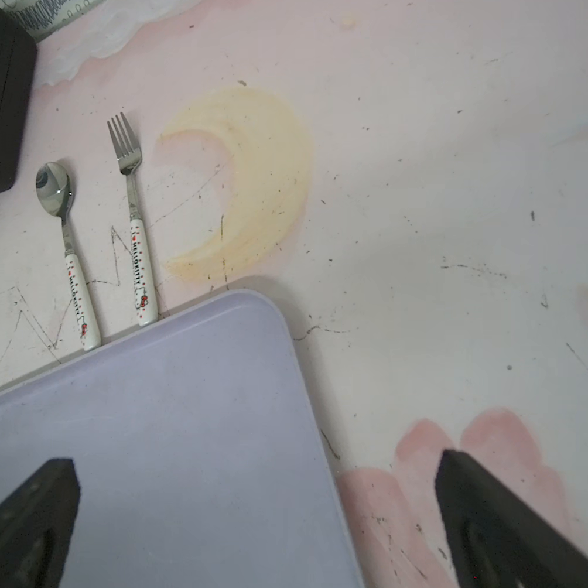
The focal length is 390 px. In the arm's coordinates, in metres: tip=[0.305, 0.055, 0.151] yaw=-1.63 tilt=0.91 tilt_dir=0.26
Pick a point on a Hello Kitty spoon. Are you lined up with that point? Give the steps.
Hello Kitty spoon: pixel (54, 190)
Where the gripper would land if lowered vertically: (349, 449)
Offset right in the picture ≈ -0.244 m
Offset up in the picture ≈ 0.192 m
Picture right, in the arm's axes = (cos(yaw), sin(yaw)) = (cos(-1.63), sin(-1.63)) = (-0.059, -0.998)
Picture up, in the arm's axes = (-sin(yaw), cos(yaw)) = (0.998, -0.059)
Move = offset right × picture right + offset up × picture up = -0.244 × (-0.059, -0.998) + 0.192 × (0.998, -0.059) = (0.206, 0.232) m
New position = tip + move = (0.305, 0.055) + (0.206, 0.232) = (0.511, 0.287) m
Length of the move = √(0.206² + 0.232²) = 0.310 m
Lined up (within 0.02 m)? 0.310 ≥ 0.02, so no
